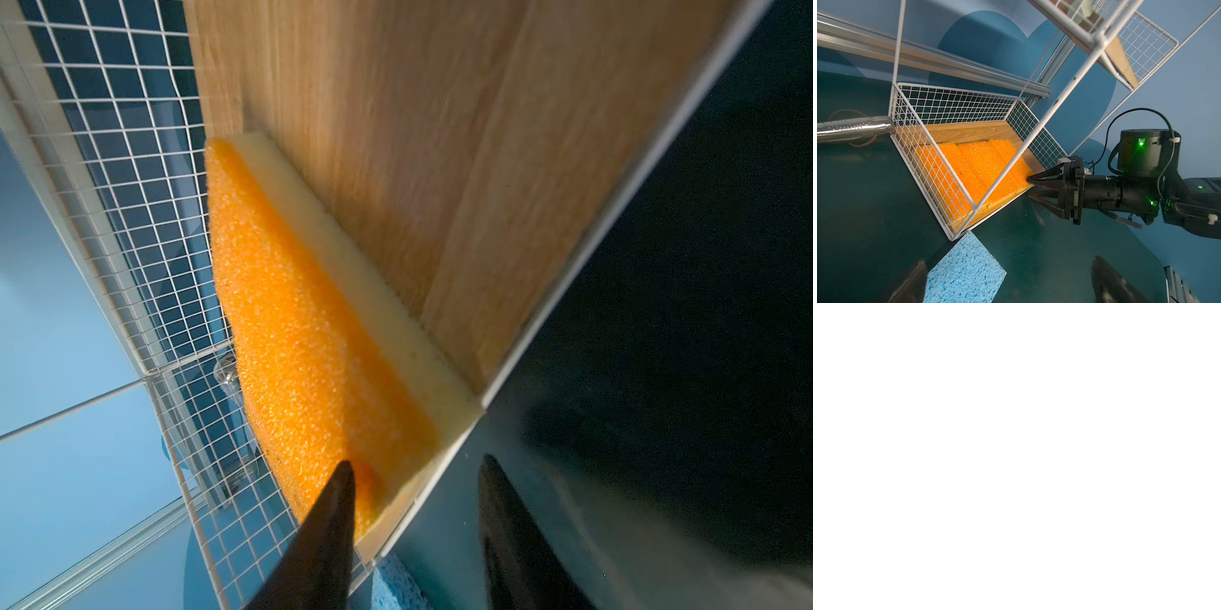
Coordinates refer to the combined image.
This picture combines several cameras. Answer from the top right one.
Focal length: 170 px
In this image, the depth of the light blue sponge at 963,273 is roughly 7.1 inches.
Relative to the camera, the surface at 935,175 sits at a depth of 8.5 inches.
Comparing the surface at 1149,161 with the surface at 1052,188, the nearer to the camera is the surface at 1149,161.
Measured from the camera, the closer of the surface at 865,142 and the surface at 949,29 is the surface at 865,142.
